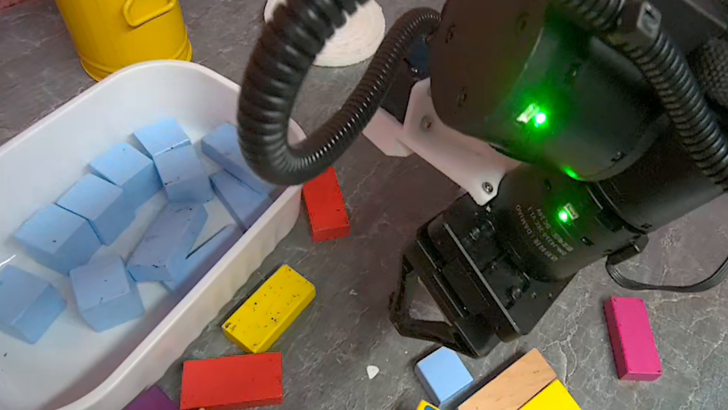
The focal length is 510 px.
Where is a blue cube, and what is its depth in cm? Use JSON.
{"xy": [16, 304], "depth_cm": 30.9}
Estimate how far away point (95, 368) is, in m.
0.325
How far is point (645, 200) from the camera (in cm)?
19.0
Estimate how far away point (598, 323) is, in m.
0.411
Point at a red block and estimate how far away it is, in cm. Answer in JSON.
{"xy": [233, 383], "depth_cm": 32.3}
